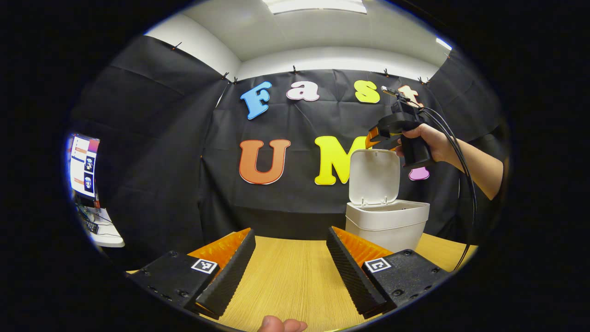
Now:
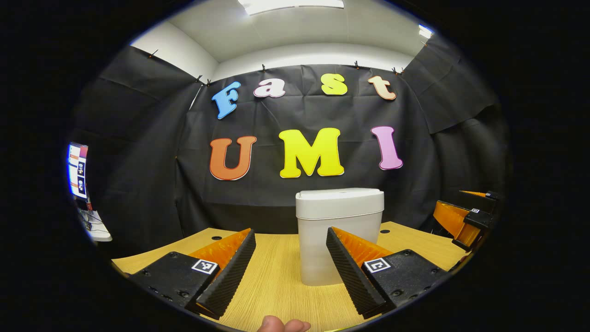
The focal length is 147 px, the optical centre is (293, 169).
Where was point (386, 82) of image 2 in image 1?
[415, 92]
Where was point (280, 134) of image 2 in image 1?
[316, 140]
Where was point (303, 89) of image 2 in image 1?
[337, 95]
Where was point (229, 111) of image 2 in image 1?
[260, 112]
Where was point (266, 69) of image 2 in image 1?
[297, 71]
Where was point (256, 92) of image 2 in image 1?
[289, 94]
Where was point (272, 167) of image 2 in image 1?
[307, 173]
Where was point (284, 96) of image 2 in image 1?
[318, 100]
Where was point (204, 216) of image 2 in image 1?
[229, 219]
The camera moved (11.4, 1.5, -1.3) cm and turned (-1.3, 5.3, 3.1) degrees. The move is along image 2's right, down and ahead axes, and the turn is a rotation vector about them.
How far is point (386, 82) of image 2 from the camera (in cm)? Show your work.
Match in image 1: (415, 92)
Lens distortion: too large to triangulate
Depth by eye ≈ 76.0 cm
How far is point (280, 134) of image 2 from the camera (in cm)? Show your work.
Match in image 1: (316, 140)
Lens distortion: small
With the camera's turn undone = (316, 140) rotated by (1.3, -5.3, -3.1) degrees = (301, 136)
Disparity in x = 301 − 280 = 21 px
Pixels from centre = 301 − 293 = 8 px
Depth = (focal length × move right − pixels from centre × move ahead) ÷ disparity = (147 × 11.4 − 8 × (-1.3)) ÷ 21 = (1675.8 − (-10.4)) ÷ 21 = 1686.2 ÷ 21 = 80.3 cm
